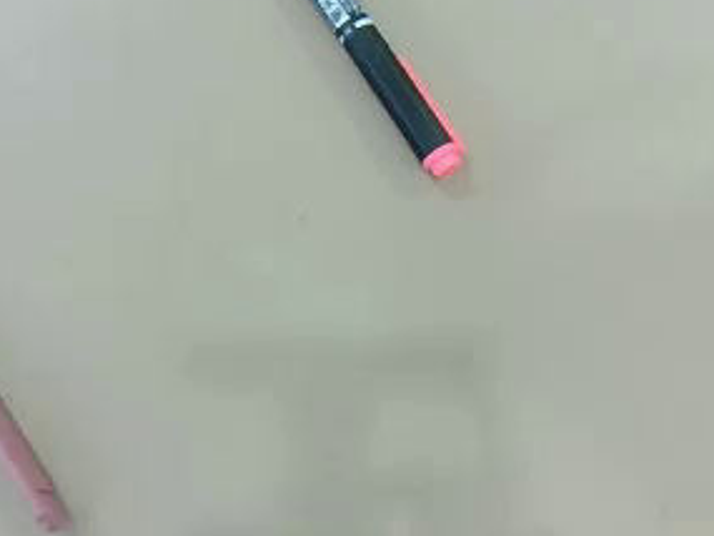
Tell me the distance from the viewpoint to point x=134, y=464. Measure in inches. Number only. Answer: 10
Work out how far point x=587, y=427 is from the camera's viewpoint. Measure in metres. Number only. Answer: 0.25
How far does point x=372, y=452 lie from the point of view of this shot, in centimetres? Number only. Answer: 25
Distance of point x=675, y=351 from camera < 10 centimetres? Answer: nope
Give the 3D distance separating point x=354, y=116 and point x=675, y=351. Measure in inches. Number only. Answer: 4
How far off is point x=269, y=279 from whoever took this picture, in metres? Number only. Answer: 0.25
